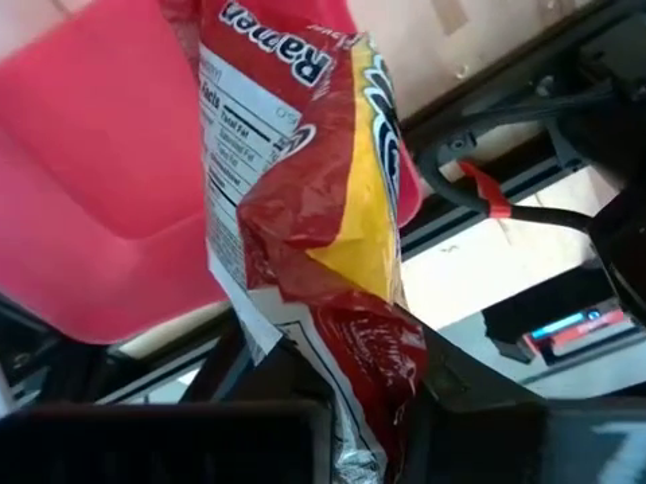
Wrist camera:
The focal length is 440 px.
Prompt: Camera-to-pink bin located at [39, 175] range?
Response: 22 cm

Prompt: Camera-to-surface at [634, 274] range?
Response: 13 cm

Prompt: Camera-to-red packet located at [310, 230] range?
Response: 7 cm

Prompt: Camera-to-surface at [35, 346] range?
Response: 29 cm

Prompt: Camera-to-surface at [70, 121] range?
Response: 21 cm

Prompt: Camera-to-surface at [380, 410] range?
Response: 7 cm

